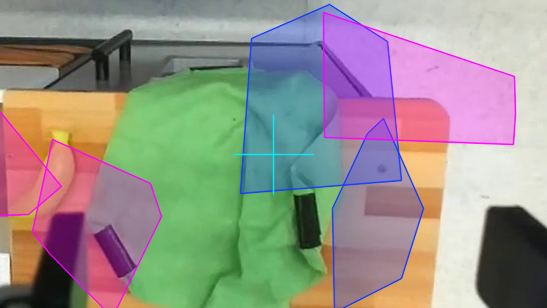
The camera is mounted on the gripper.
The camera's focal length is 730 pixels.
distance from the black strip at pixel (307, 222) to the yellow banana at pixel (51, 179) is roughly 23.1 centimeters
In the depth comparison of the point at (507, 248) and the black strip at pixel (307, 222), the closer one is the point at (507, 248).
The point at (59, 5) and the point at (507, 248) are 113.4 centimeters apart.
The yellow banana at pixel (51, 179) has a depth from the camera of 63.7 centimeters.
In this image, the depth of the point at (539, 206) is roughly 127.7 centimeters.
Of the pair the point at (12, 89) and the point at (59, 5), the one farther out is the point at (59, 5).
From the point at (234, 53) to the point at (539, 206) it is 57.3 centimeters.
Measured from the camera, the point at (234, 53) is 109.6 centimeters away.
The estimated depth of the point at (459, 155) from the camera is 125.2 centimeters.
